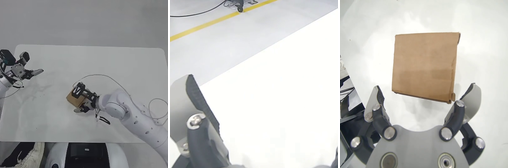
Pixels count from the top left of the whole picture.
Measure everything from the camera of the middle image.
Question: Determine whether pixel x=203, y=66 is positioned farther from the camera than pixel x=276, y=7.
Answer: no

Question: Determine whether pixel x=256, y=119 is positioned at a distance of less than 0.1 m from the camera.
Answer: no

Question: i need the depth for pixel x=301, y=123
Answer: 0.28 m

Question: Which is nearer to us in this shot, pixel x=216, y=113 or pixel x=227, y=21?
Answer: pixel x=216, y=113

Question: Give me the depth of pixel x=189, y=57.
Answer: 1.47 m

